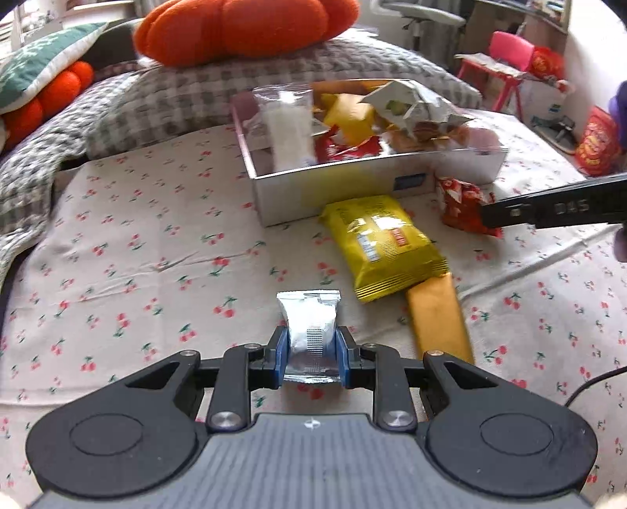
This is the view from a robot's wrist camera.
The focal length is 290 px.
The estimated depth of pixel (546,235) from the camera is 22cm.
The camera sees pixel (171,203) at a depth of 25cm.
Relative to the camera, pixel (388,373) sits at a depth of 8cm.
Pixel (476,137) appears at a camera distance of 22cm.
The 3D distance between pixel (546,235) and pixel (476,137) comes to 12cm.
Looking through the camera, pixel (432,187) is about 24cm away.
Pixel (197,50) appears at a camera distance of 28cm.
